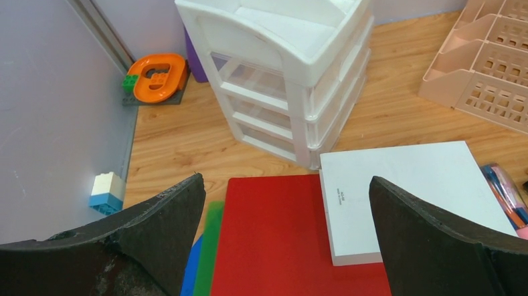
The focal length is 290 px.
Q1. Suppose a check flags an error unless the white book sits right of the gripper from the camera's view. Would the check pass?
a. no
b. yes
A1. b. yes

Q2. If you crop this photo a little at a time from the bottom edge, which of the white book or the red folder gets cut off first?
a. the white book
b. the red folder
A2. b. the red folder

Q3. If you stood behind the lens, would the red folder be on your right compared to the white book?
a. yes
b. no
A3. b. no

